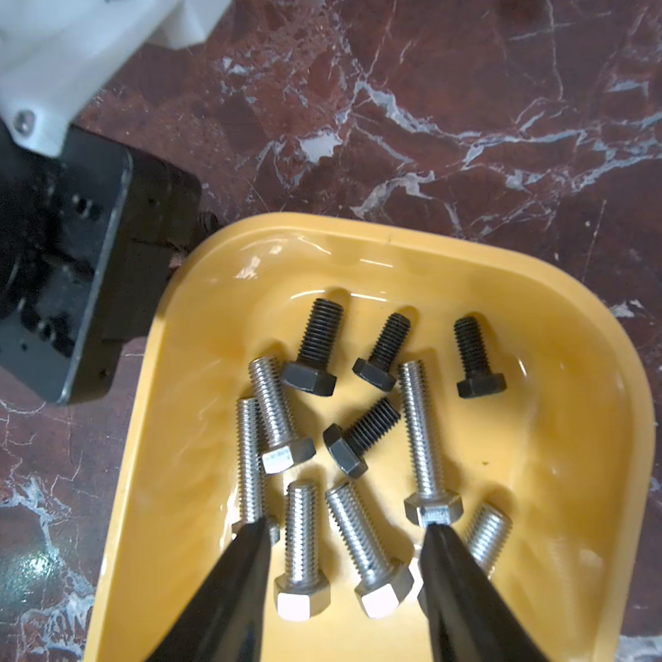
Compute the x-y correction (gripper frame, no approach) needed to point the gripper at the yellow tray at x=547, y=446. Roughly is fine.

right by 83 millimeters; down by 28 millimeters

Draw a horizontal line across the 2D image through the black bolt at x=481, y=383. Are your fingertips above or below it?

below

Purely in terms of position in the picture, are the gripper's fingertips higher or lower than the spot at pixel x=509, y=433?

lower

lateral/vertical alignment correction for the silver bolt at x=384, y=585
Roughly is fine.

right by 17 millimeters; down by 79 millimeters

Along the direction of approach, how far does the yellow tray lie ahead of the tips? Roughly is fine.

60 millimeters

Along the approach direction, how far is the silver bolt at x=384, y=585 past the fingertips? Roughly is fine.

37 millimeters

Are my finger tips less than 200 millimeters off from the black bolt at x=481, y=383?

yes

